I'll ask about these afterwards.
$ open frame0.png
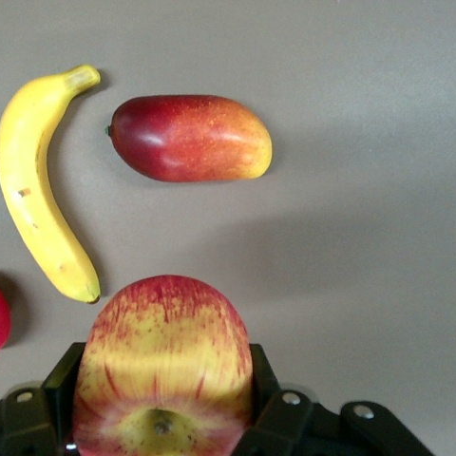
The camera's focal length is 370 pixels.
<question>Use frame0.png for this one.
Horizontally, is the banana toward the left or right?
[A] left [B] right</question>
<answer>A</answer>
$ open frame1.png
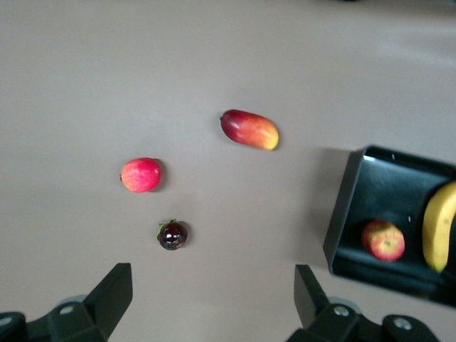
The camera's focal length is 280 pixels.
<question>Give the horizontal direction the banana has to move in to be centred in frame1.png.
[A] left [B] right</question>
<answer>A</answer>
